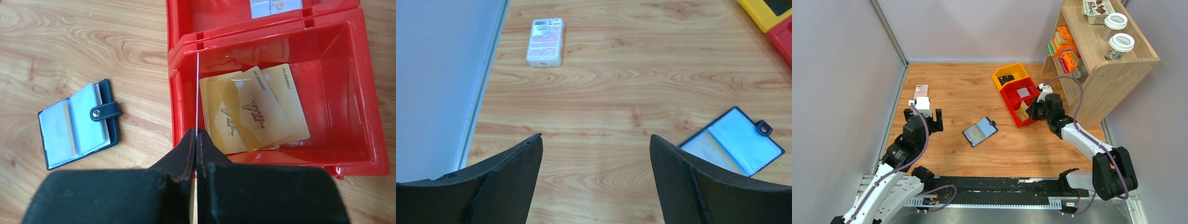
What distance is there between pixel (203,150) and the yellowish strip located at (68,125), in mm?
Around 294mm.
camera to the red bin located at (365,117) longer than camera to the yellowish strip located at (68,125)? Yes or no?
No.
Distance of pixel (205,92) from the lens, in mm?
The depth is 244mm.
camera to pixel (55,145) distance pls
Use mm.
Somewhere near 320mm.
